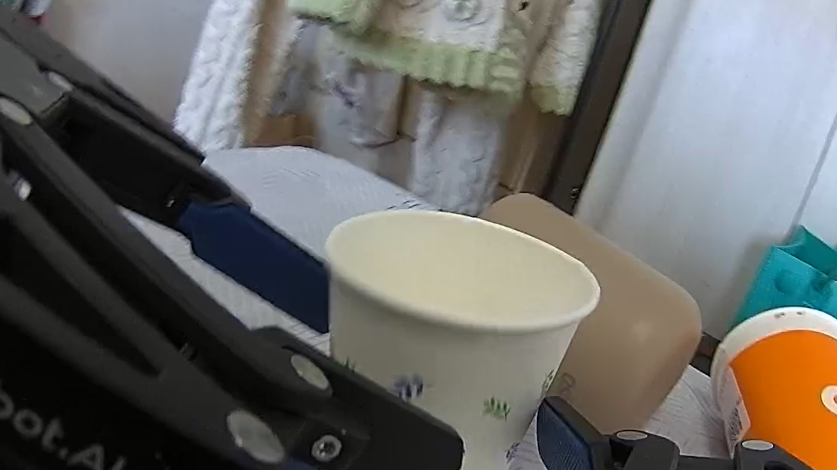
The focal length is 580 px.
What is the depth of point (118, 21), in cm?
111.5
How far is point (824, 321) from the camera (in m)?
0.241
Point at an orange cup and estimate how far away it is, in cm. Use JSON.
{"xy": [789, 368], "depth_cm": 22.1}
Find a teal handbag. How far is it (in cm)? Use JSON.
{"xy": [806, 271], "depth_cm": 61.1}
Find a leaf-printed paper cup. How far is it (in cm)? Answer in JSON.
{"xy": [468, 334], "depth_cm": 11.0}
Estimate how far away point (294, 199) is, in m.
0.372
